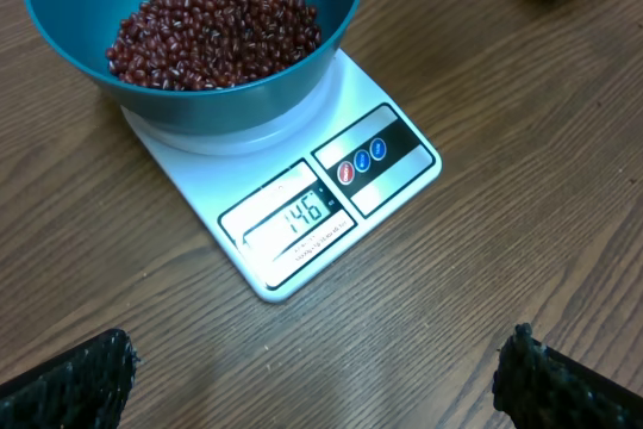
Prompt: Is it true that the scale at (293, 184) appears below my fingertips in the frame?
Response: no

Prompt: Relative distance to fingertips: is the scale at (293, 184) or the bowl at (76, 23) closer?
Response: the scale

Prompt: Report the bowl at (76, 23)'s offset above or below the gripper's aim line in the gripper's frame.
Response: up by 2.9 inches

